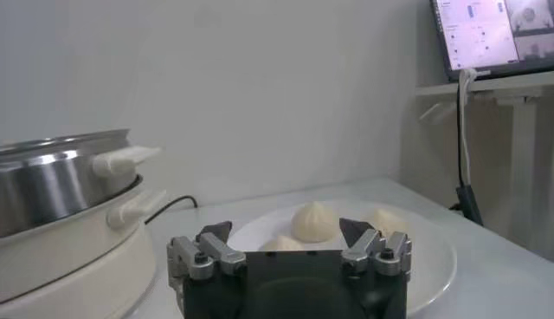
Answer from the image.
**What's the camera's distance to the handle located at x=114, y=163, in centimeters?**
31.2 cm

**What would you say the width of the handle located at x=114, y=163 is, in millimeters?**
28 mm

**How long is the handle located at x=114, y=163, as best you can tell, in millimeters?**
82 mm

